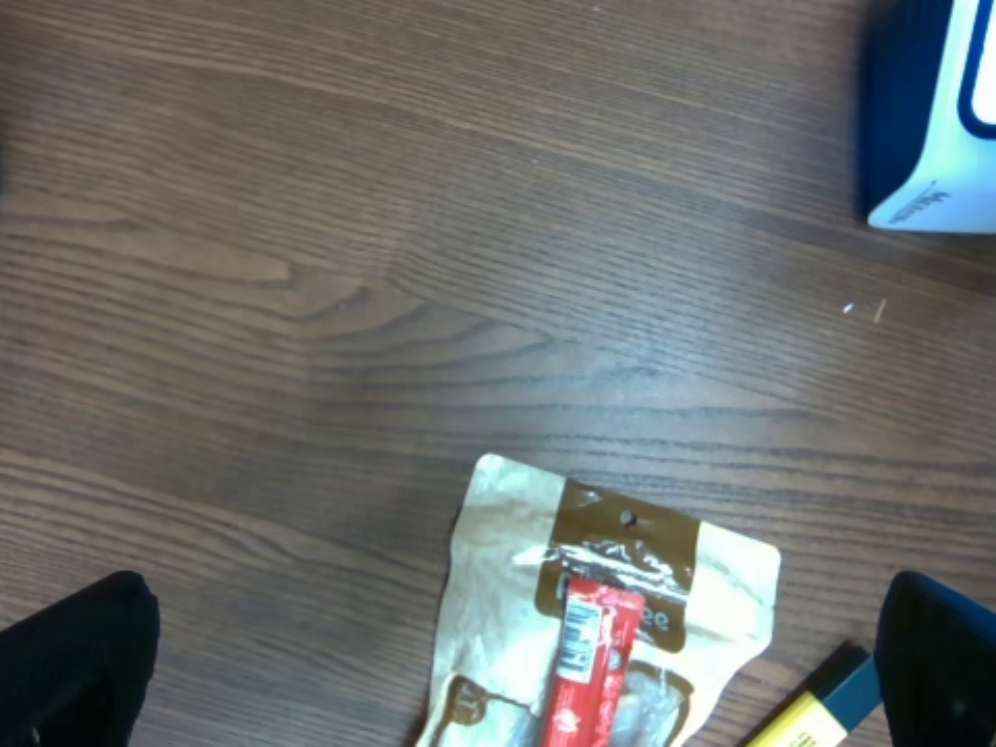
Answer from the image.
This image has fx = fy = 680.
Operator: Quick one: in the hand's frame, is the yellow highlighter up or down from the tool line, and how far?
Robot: Down: 0.205 m
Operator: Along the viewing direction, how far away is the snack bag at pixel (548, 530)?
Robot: About 0.315 m
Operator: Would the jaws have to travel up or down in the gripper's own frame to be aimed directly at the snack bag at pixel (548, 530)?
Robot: Down
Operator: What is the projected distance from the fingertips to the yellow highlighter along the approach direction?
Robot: About 0.142 m
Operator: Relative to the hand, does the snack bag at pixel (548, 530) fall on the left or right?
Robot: Right
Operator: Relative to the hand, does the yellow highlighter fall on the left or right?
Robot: Right
